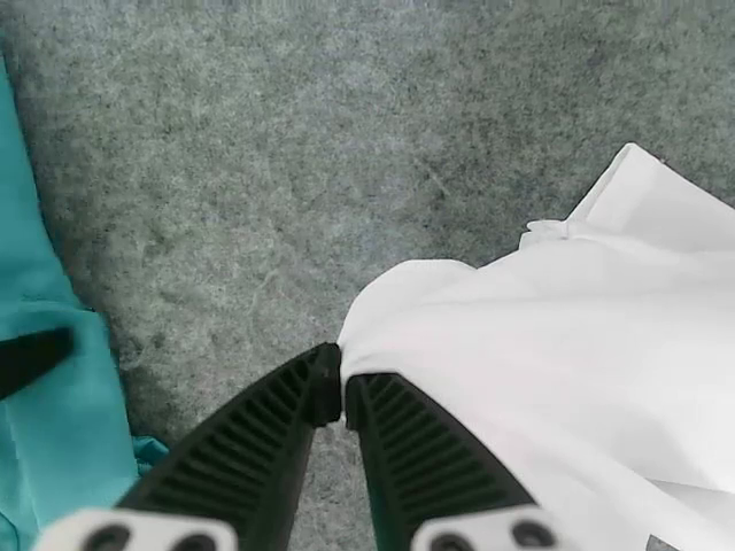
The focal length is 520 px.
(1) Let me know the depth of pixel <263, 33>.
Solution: It's about 8.9 inches away.
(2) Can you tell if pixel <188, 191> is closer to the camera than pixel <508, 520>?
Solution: nope
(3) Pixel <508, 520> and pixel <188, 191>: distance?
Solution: It comes to 8.2 inches.
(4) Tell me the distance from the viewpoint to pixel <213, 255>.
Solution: Looks like 9.7 inches.
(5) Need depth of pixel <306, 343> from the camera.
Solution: Pixel <306, 343> sits about 9.9 inches away.
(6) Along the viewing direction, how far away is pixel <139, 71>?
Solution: Maybe 9.2 inches.
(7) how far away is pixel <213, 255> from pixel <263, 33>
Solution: I get 4.0 inches.
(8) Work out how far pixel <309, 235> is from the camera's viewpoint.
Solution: Approximately 9.5 inches.
